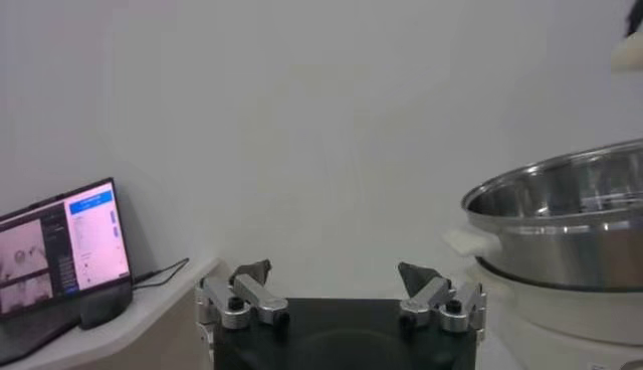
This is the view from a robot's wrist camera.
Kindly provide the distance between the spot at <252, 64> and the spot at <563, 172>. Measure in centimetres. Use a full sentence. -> The segment joining the spot at <252, 64> and the spot at <563, 172> has a length of 61.7 centimetres.
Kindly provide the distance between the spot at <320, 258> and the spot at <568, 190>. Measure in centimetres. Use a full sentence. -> The segment joining the spot at <320, 258> and the spot at <568, 190> has a length of 48.5 centimetres.
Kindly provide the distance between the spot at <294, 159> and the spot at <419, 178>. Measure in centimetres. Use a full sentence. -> The segment joining the spot at <294, 159> and the spot at <419, 178> has a length of 27.5 centimetres.
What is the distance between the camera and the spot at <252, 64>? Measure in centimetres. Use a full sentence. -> The spot at <252, 64> lies at roughly 72.3 centimetres from the camera.
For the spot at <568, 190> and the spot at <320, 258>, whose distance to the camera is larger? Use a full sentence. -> Depth comparison of the spot at <568, 190> and the spot at <320, 258>: the farther is the spot at <320, 258>.
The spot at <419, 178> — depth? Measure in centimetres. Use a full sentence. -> Looking through the camera, the spot at <419, 178> is about 71.0 centimetres away.
